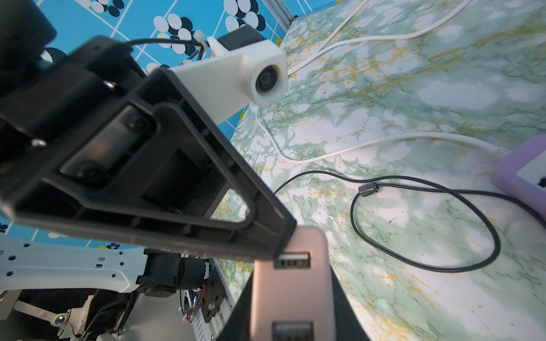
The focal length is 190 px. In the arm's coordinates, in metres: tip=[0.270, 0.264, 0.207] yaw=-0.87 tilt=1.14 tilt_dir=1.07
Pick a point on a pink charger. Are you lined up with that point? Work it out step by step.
Pink charger: at (292, 295)
Spot straight below the gripper: (284, 275)
Gap right in the image: about 0.025 m
Gap up in the image: about -0.007 m
Image right, in the arm's axes = (cos(yaw), sin(yaw)) = (cos(-0.87), sin(-0.87)) = (0.645, -0.764)
Image up, in the arm's axes = (-sin(yaw), cos(yaw)) = (0.764, 0.645)
Move = gap right * image right + gap up * image up = 0.025 * (0.645, -0.764) + (-0.007) * (0.764, 0.645) = (0.011, -0.024) m
Goal = tip + move = (0.270, 0.264) + (0.011, -0.024) = (0.281, 0.240) m
Length of the move = sqrt(0.011^2 + (-0.024)^2) = 0.026 m
Lined up (within 0.02 m)? 0.026 >= 0.02, so no
